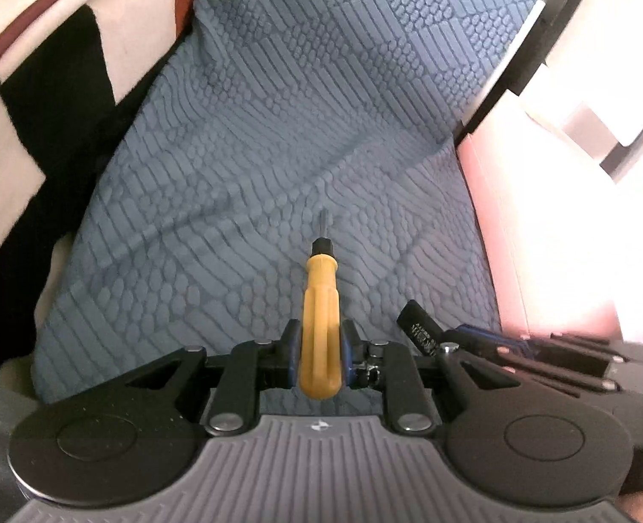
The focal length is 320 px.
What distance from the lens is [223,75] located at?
0.29m

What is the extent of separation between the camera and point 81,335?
0.473ft

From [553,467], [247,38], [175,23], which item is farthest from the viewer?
[247,38]

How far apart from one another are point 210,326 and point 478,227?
30.0 centimetres

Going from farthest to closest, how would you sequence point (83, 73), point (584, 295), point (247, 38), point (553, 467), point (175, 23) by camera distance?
point (247, 38) → point (175, 23) → point (584, 295) → point (83, 73) → point (553, 467)

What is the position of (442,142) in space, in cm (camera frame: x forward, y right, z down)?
(38.4, 16.2, -15.8)

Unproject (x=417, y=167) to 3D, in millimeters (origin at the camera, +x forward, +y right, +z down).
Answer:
(334, 107, -105)

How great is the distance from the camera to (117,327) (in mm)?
156

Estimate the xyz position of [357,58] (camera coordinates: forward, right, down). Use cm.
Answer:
(30.9, 4.2, -23.1)

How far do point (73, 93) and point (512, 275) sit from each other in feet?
1.31

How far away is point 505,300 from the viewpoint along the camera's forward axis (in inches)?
10.87

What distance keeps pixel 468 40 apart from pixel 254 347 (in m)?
0.38

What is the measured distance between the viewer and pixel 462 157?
39.1 centimetres

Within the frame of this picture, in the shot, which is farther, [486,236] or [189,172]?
[486,236]

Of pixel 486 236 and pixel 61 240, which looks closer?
pixel 61 240

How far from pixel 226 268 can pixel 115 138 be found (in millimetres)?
154

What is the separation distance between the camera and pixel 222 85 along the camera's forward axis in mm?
288

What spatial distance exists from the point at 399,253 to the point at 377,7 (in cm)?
26.5

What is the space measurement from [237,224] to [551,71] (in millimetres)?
435

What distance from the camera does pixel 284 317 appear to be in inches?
7.80

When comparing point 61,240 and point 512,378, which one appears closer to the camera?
point 512,378

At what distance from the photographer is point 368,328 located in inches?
8.39

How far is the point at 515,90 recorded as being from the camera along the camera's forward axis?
31.4 cm
